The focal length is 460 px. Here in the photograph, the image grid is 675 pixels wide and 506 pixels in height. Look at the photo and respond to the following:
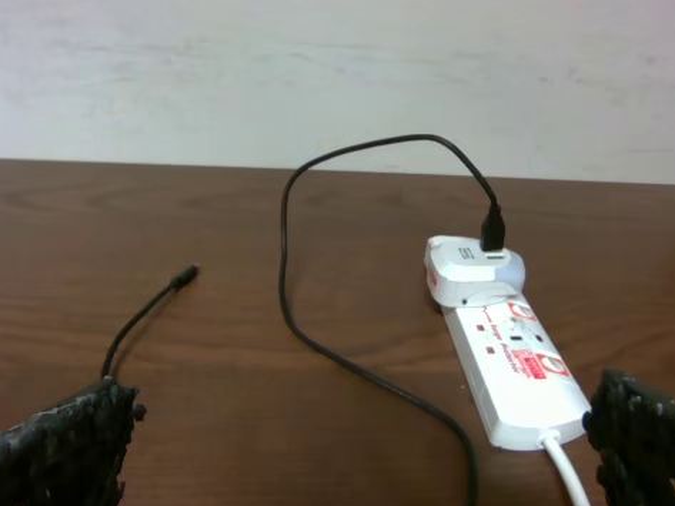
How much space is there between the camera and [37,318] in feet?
1.155

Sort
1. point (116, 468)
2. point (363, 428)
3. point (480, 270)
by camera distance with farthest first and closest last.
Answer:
1. point (480, 270)
2. point (363, 428)
3. point (116, 468)

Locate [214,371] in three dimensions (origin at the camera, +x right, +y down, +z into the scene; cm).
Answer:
(-8.2, 8.0, 31.3)

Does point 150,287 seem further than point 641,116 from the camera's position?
No

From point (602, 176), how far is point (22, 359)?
2.219ft

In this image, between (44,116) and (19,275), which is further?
(44,116)

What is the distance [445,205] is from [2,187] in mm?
511

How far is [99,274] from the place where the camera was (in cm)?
40.1

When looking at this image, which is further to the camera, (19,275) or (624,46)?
(624,46)

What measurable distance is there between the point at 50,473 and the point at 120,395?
2.2cm

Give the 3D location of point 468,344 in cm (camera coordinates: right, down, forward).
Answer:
(9.0, 6.3, 31.4)

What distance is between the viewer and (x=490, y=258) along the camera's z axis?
339 mm

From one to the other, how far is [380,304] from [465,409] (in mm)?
115

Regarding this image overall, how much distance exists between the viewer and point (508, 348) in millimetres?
307

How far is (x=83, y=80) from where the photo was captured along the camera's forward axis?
543 mm

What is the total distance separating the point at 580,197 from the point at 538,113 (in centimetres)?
11.9

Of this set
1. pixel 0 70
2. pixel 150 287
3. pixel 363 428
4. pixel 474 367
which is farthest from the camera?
pixel 0 70

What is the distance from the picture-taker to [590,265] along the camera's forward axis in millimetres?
442

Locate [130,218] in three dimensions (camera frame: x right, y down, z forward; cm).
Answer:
(-21.4, -3.5, 48.4)

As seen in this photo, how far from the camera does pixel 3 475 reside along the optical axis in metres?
0.065

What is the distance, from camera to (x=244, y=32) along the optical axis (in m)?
0.520

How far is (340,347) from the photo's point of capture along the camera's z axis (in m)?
0.337

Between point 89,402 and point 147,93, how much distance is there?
0.545 meters
